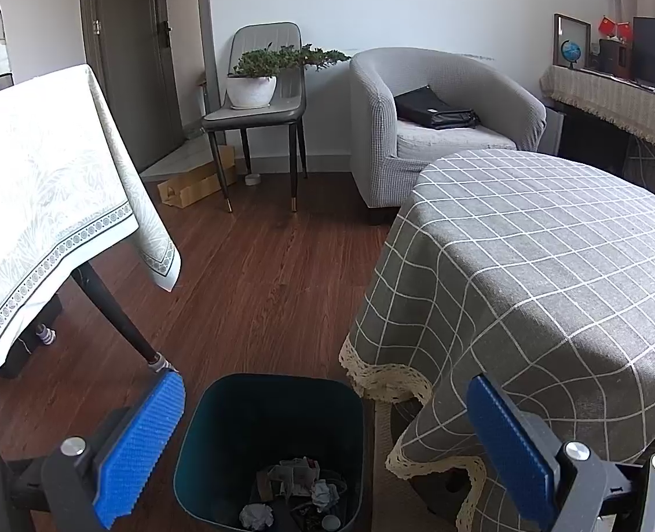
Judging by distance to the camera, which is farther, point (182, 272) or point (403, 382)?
point (182, 272)

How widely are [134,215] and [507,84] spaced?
1.363 m

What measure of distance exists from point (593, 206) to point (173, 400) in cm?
47.4

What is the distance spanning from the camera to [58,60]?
1306 millimetres

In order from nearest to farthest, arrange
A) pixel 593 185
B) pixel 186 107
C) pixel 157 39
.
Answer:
pixel 593 185 → pixel 157 39 → pixel 186 107

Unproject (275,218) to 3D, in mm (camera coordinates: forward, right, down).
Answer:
(1452, -212, -196)

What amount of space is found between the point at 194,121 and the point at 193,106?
0.160 m

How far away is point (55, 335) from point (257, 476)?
85.4 cm

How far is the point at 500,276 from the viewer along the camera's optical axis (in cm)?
24.2

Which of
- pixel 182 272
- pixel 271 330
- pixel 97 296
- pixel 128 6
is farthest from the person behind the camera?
pixel 128 6

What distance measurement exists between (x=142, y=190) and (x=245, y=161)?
132.4cm

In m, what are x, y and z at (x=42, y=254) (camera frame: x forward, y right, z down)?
(0.360, -0.377, -0.018)

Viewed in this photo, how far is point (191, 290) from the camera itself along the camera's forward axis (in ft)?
3.573

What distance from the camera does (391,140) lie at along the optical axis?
110.8 cm

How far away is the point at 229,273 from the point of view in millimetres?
1151

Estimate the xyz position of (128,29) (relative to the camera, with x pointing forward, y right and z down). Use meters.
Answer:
(1.753, -1.349, -1.629)

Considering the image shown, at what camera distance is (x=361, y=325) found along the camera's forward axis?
0.390 meters

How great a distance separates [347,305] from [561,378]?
0.813m

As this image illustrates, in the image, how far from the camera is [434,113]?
124.2 centimetres

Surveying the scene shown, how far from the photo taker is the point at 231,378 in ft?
1.529

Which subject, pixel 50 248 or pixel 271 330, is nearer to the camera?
pixel 50 248

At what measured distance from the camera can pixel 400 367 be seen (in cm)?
38.2

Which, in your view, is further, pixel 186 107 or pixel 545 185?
pixel 186 107
